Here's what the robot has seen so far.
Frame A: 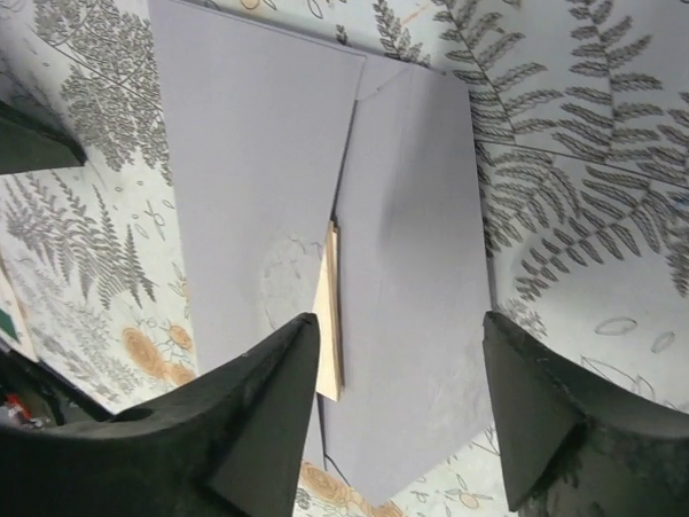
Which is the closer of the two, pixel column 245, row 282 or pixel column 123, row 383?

pixel column 245, row 282

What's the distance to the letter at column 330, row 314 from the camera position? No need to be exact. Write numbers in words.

twenty-one centimetres

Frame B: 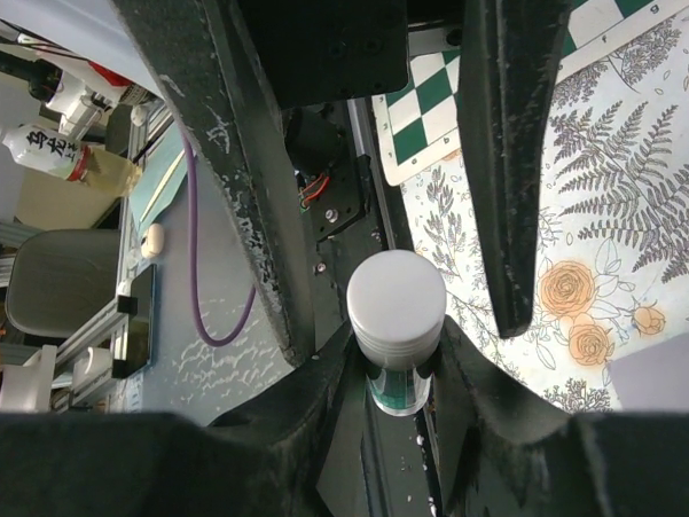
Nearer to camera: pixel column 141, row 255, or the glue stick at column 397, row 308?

the glue stick at column 397, row 308

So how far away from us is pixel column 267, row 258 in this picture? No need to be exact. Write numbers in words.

ten centimetres

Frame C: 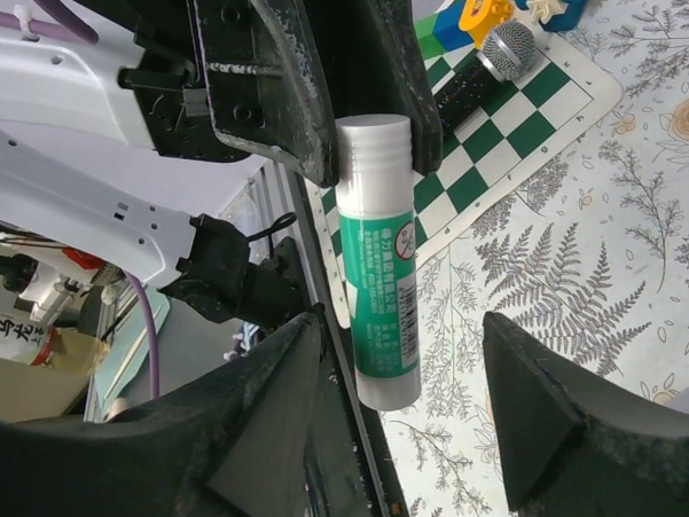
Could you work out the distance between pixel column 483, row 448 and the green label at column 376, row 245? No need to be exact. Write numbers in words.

twenty-seven centimetres

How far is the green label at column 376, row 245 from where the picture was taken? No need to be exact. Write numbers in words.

twelve centimetres

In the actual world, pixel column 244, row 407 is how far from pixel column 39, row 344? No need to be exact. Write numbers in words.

ninety-nine centimetres

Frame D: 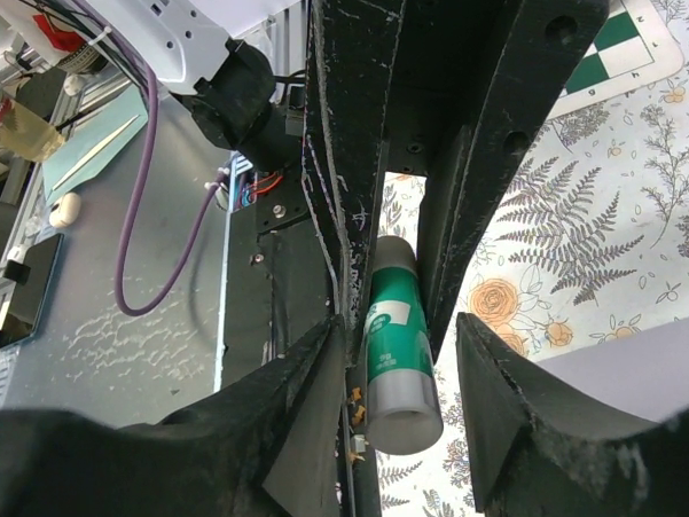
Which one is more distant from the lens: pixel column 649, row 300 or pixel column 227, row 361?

pixel column 227, row 361

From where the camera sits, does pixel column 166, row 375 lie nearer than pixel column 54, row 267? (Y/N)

Y

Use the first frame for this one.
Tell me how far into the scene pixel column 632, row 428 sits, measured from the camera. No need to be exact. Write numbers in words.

six centimetres

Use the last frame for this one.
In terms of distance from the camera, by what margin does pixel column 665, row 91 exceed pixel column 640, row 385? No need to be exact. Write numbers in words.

eight centimetres

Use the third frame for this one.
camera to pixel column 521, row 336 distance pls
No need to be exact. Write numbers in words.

twelve centimetres

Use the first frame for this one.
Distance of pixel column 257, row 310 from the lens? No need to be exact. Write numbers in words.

twenty-four centimetres

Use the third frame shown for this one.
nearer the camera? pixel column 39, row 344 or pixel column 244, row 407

pixel column 244, row 407

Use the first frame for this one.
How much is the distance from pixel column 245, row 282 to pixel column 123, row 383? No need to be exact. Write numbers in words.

twenty-one centimetres

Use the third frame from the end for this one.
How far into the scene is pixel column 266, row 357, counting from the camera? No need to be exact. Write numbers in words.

fifty-four centimetres

